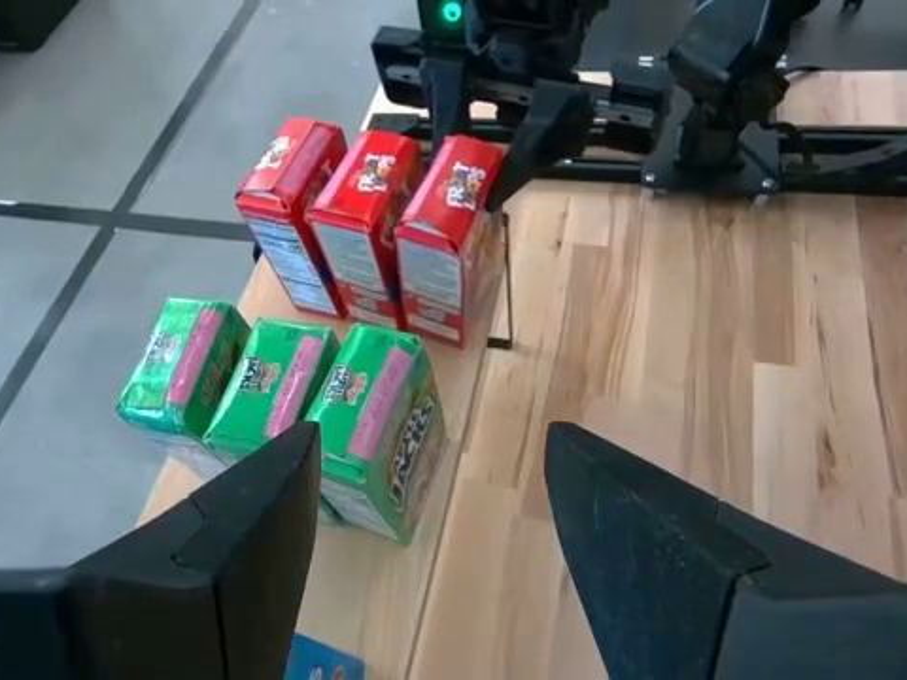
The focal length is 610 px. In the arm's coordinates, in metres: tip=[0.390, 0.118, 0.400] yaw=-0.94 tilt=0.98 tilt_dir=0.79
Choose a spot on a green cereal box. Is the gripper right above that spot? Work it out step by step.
Green cereal box: pixel (375, 408)
Spot straight below the gripper: below the image
Offset right in the image ≈ -0.048 m
Offset up in the image ≈ 0.086 m
Image right, in the arm's axes = (cos(yaw), sin(yaw)) = (cos(-0.94), sin(-0.94)) = (0.590, -0.808)
Image up, in the arm's axes = (-sin(yaw), cos(yaw)) = (0.808, 0.590)
Move = offset right · image right + offset up · image up = -0.048 · (0.590, -0.808) + 0.086 · (0.808, 0.590) = (0.041, 0.090) m
Target = tip + move = (0.390, 0.118) + (0.041, 0.090) = (0.431, 0.208) m
Length of the move = √(0.041² + 0.090²) = 0.099 m
Lined up (within 0.02 m)? 0.099 ≥ 0.02, so no
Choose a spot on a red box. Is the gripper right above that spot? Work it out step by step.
Red box: pixel (291, 172)
Spot straight below the gripper: below the image
Offset right in the image ≈ -0.098 m
Offset up in the image ≈ 0.247 m
Image right, in the arm's axes = (cos(yaw), sin(yaw)) = (cos(-0.94), sin(-0.94)) = (0.590, -0.808)
Image up, in the arm's axes = (-sin(yaw), cos(yaw)) = (0.808, 0.590)
Move = offset right · image right + offset up · image up = -0.098 · (0.590, -0.808) + 0.247 · (0.808, 0.590) = (0.142, 0.225) m
Target = tip + move = (0.390, 0.118) + (0.142, 0.225) = (0.532, 0.343) m
Length of the move = √(0.142² + 0.225²) = 0.266 m
Lined up (within 0.02 m)? 0.266 ≥ 0.02, so no
